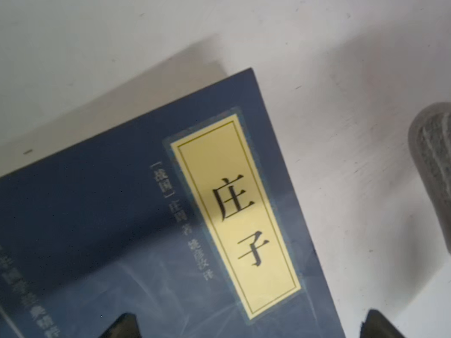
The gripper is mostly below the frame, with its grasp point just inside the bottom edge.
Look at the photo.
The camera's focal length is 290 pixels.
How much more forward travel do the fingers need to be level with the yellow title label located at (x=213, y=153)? 0.045 metres
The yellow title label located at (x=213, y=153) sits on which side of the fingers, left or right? left
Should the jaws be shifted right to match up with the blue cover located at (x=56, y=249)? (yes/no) no
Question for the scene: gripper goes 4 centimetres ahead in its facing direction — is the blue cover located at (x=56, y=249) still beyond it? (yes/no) no
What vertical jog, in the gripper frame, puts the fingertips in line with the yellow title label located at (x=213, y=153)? up 0.038 metres
